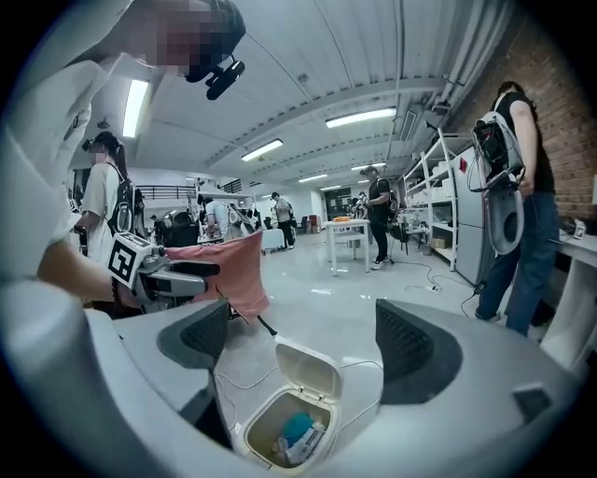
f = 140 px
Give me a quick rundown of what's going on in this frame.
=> It's a fisheye view of a bright indoor workspace with several people standing around, some wearing backpack-like gear. On the left, a person in white is leaning in, next to a gripper-like device with a black and white marker and a reddish cloth. White shelving and a brick wall are on the right, and a small container with some items inside sits on the floor in front.
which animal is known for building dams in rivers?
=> The beaver
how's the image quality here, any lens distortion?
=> Yes, there's strong fisheye distortion with dark corners, and the image is a bit soft.
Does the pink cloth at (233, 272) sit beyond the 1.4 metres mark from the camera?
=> No.
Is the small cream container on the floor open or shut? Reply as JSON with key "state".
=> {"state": "open"}
